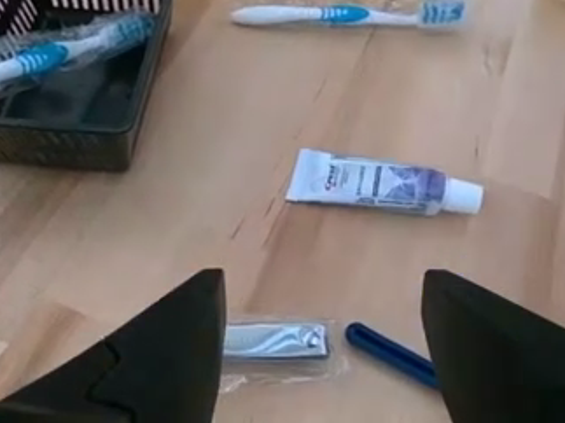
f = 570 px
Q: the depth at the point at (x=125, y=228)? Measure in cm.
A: 29.3 cm
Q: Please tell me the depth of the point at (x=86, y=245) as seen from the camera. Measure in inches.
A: 11.3 in
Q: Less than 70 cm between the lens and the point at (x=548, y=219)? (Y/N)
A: Y
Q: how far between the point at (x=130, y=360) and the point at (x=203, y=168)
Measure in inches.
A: 9.9 in
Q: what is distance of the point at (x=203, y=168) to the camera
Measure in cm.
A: 31.6 cm
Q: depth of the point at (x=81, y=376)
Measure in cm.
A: 6.6 cm
